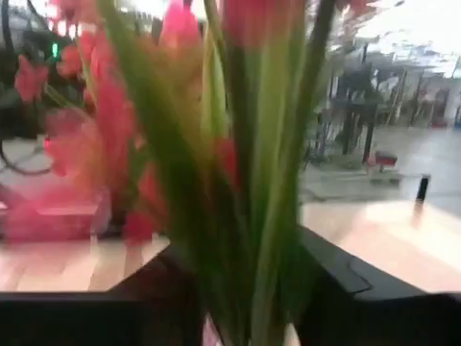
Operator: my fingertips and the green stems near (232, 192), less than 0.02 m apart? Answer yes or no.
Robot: No
